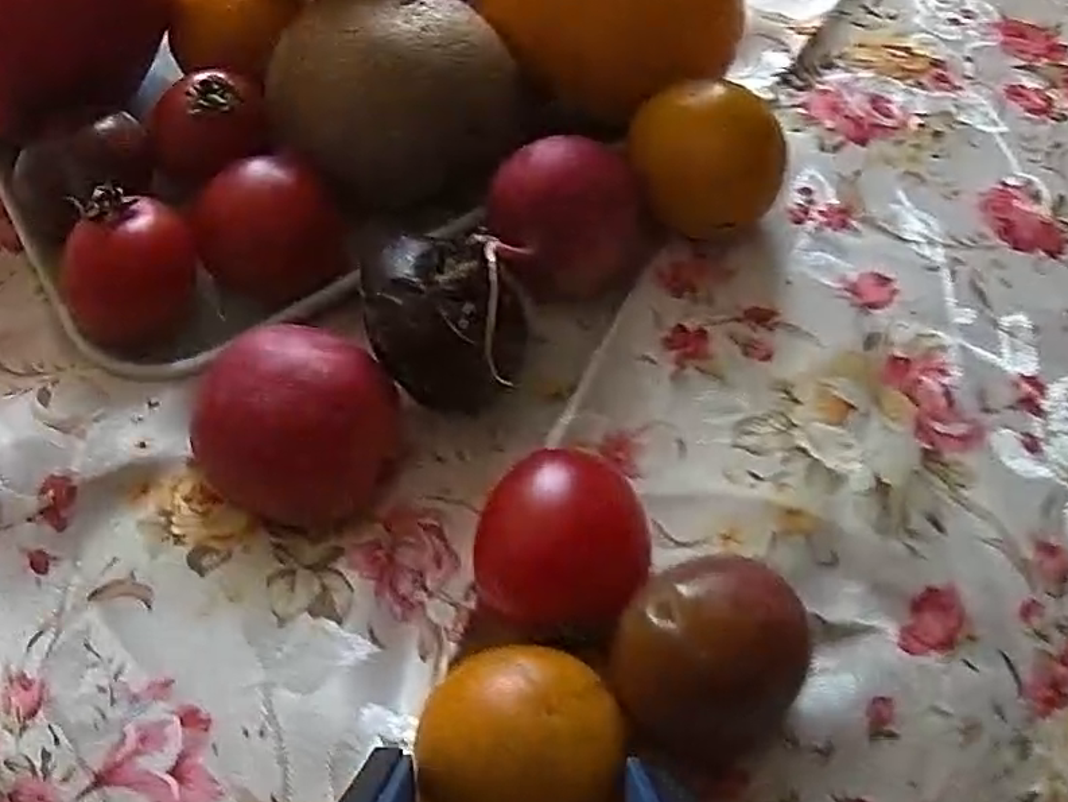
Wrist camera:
[request] Would the robot find the red fruit at pixel (296, 436) narrow enough for its fingers, which open to 2 centimetres? Answer in JSON.
[reply] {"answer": false}
[request] Does the red fruit at pixel (296, 436) need moving right or left to be centred horizontally in the frame? Answer in JSON.
[reply] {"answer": "right"}
